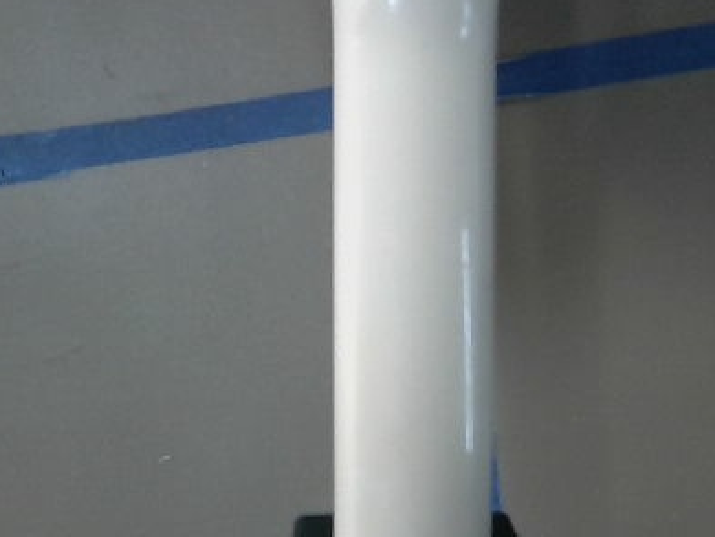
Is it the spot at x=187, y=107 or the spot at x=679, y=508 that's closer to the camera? The spot at x=187, y=107.
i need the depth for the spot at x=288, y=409 224 mm.
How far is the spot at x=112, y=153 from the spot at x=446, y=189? 99 mm.
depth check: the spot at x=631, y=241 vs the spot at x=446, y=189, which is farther The spot at x=631, y=241.
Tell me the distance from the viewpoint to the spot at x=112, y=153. 192 mm.
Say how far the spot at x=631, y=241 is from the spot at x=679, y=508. 87 mm.
